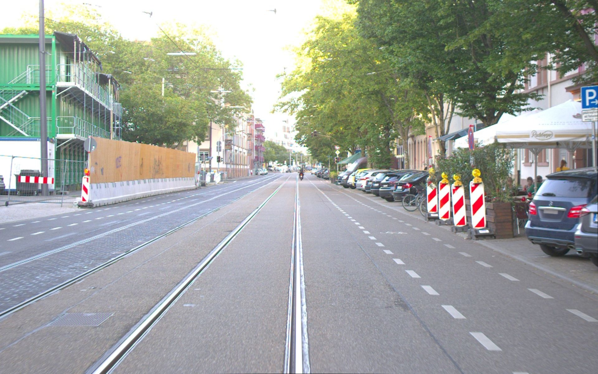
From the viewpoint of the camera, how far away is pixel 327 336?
9.68 meters

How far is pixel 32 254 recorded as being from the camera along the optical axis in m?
19.1

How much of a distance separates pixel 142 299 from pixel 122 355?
3556mm

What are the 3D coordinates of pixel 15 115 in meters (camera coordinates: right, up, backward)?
(-15.72, 3.76, -59.58)

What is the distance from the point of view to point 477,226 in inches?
1033

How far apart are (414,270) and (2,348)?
8.37m

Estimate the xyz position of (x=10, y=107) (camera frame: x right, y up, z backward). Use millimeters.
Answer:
(-15874, 4178, -59122)

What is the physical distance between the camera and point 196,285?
1411cm

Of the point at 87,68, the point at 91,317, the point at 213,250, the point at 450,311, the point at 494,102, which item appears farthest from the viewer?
the point at 87,68

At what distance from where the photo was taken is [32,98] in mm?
60412

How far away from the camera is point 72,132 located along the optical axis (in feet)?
191

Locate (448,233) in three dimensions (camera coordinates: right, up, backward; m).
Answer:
(3.66, -1.20, -25.71)

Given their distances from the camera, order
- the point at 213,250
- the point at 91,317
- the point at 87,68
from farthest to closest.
the point at 87,68
the point at 213,250
the point at 91,317

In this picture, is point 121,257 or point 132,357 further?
point 121,257

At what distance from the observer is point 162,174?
64.3 m

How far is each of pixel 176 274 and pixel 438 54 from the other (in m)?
19.4

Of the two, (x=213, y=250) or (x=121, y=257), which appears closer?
(x=121, y=257)

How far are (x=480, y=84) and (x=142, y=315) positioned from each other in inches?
916

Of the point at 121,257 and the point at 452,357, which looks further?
the point at 121,257

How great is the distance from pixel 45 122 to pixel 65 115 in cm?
283

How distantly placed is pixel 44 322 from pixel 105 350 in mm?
1935

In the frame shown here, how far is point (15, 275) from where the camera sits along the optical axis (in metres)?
15.4

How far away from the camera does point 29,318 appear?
10.8m
